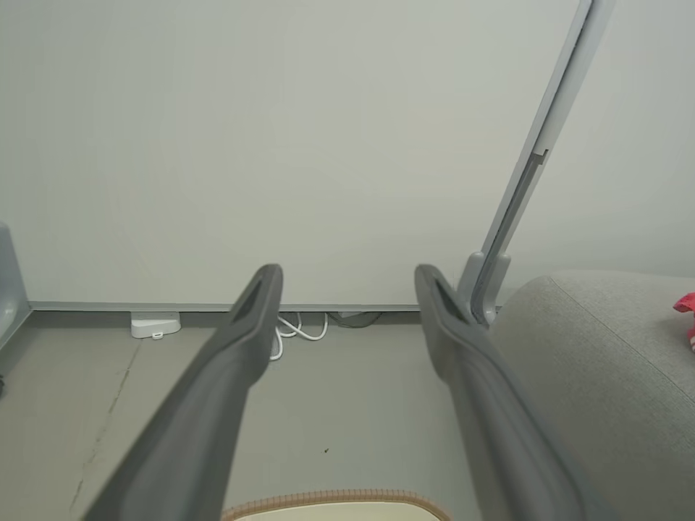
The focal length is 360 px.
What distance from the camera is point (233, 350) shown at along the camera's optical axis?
7.6 centimetres

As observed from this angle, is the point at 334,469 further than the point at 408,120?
No

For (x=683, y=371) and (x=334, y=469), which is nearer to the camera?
(x=683, y=371)

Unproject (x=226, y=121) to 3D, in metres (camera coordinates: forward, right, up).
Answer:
(0.578, -0.198, 0.229)

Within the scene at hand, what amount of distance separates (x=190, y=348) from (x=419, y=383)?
488mm

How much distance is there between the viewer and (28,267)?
63.2 cm

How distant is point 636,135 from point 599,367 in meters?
0.625

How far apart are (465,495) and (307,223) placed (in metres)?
0.545

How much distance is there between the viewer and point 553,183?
78.1cm

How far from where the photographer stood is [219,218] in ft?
2.169

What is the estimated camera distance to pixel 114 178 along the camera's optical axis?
0.586 metres

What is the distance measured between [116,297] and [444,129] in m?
0.717

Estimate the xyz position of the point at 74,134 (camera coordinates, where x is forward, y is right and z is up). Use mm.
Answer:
(540, -421, 196)

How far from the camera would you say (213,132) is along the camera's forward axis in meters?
0.582

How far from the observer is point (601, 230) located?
2.914 ft

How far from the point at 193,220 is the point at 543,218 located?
777mm

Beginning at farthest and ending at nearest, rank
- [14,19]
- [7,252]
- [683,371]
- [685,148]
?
[685,148] > [7,252] > [14,19] > [683,371]

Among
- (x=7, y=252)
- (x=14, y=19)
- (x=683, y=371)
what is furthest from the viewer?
(x=7, y=252)

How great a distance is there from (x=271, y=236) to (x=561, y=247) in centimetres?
73.5

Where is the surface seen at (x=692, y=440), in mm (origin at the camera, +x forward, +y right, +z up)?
(335, 352, -185)

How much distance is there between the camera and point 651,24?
2.051 feet

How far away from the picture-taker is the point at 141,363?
68.7 centimetres
